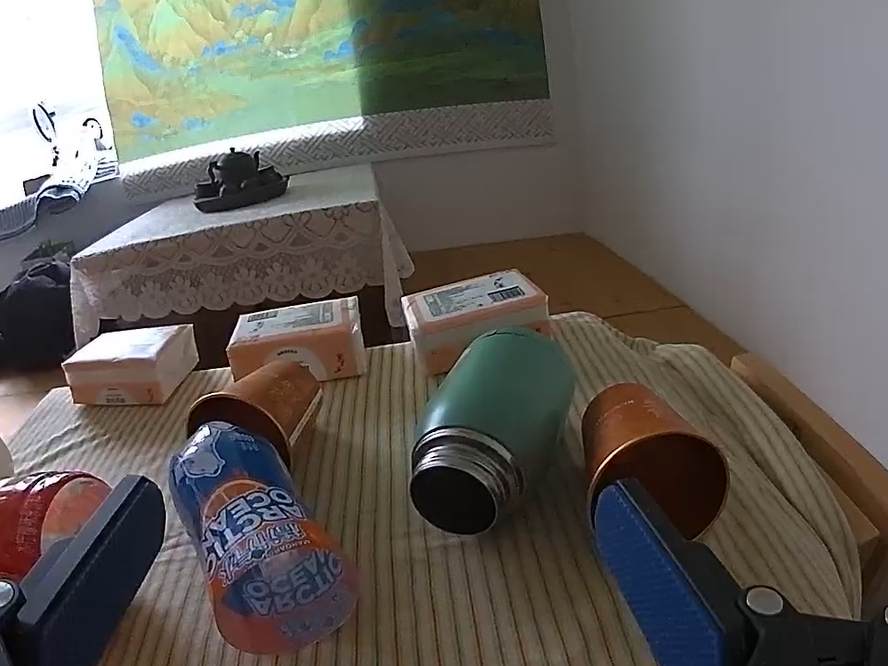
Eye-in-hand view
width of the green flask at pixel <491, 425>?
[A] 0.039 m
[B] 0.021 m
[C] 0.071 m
[C] 0.071 m
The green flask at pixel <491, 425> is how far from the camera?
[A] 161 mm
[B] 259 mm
[B] 259 mm
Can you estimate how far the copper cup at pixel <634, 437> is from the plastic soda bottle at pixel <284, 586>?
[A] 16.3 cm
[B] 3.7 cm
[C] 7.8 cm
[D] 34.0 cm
[A] 16.3 cm
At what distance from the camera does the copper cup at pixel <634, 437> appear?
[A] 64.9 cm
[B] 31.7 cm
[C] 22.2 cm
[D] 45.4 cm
[C] 22.2 cm
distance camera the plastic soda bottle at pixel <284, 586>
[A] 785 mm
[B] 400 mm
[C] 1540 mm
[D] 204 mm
[D] 204 mm
